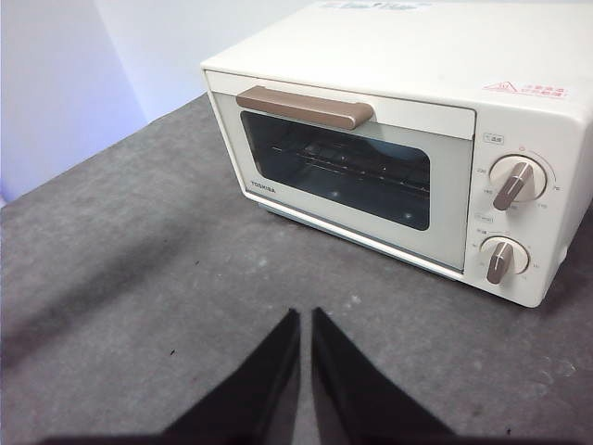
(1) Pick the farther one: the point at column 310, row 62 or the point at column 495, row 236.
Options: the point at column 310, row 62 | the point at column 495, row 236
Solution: the point at column 310, row 62
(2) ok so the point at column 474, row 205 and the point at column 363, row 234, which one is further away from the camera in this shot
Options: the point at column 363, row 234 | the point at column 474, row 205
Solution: the point at column 363, row 234
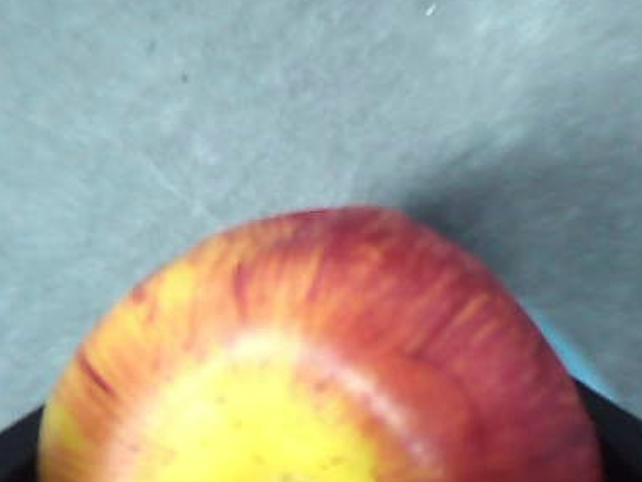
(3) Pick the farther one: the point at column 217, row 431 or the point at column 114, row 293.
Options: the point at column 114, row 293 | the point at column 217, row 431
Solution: the point at column 114, row 293
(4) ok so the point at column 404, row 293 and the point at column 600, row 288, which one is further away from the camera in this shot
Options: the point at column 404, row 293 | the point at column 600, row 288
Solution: the point at column 600, row 288
